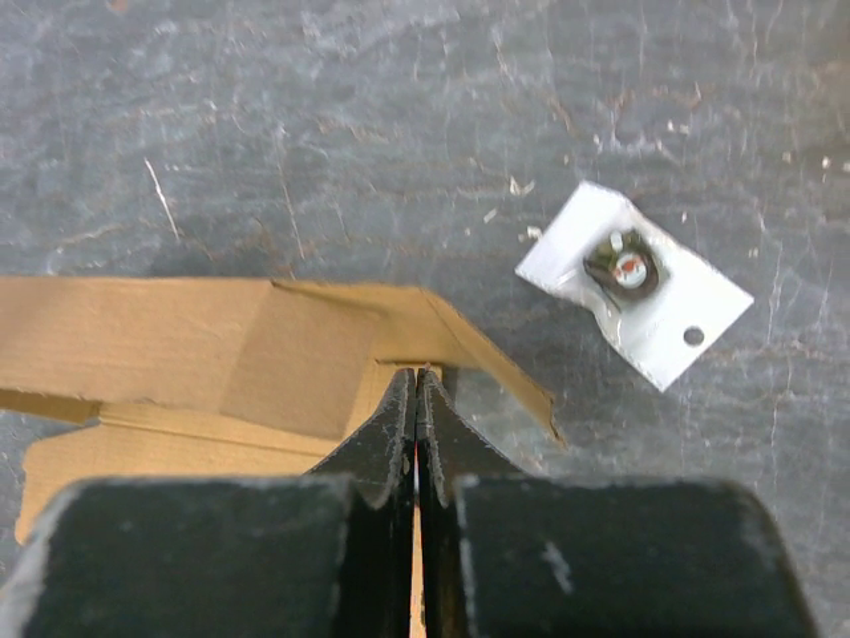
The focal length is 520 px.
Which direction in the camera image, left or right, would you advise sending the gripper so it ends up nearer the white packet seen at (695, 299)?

right

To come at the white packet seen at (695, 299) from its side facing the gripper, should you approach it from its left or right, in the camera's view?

left

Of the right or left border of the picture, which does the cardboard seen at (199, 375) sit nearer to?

left

